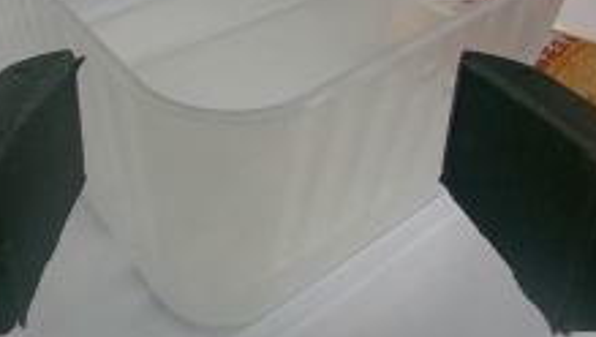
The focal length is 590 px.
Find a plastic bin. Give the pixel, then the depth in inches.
(251, 72), 7.7 inches

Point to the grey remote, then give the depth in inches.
I can't spot any grey remote.

